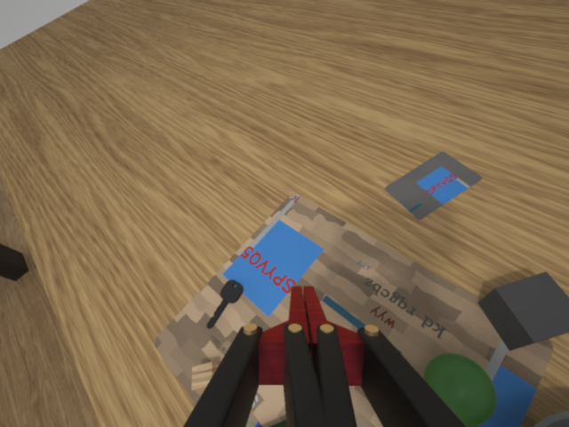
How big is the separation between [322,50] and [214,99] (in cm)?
21.4

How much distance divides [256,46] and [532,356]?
624mm

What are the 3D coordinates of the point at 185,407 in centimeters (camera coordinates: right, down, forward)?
(-8.6, 16.8, 24.5)

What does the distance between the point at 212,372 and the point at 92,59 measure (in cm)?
85.2

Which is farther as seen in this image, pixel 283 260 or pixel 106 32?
pixel 106 32

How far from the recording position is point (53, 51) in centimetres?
84.0

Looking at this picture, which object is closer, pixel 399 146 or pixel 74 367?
pixel 399 146

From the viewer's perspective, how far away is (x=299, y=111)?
431mm

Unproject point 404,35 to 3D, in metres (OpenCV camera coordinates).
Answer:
(0.204, -0.302, 0.480)

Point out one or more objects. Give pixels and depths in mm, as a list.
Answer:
- card (432, 184): 310 mm
- key (228, 297): 287 mm
- cube (527, 310): 195 mm
- block (203, 374): 238 mm
- ball (462, 387): 177 mm

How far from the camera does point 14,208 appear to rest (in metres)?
0.457

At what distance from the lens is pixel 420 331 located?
0.776ft

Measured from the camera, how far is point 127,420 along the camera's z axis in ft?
0.820

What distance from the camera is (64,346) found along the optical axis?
1.273 m

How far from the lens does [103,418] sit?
0.255 meters

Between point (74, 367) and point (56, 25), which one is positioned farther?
point (74, 367)

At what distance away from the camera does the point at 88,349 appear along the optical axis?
0.295 m

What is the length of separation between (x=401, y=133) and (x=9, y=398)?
1791 mm
